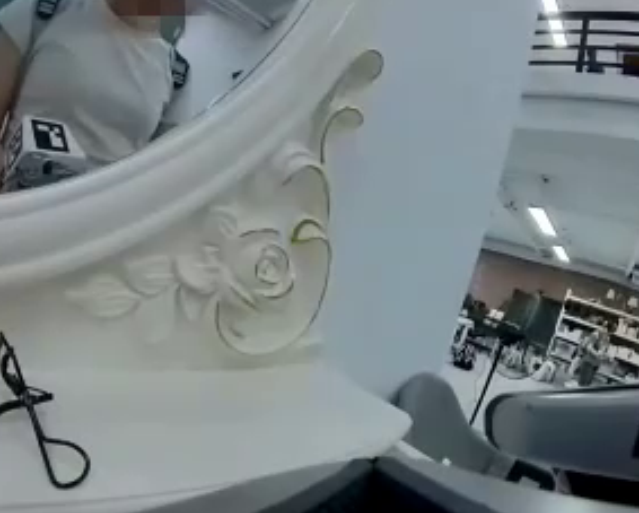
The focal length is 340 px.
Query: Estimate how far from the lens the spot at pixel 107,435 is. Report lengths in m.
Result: around 0.162m
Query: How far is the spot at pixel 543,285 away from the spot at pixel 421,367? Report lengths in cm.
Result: around 425.9cm
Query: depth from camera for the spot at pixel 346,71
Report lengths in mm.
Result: around 290mm
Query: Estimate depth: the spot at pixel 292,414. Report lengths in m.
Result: around 0.248m
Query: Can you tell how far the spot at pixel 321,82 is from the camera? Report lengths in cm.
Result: around 27.2cm
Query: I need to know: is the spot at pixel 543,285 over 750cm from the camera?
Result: no
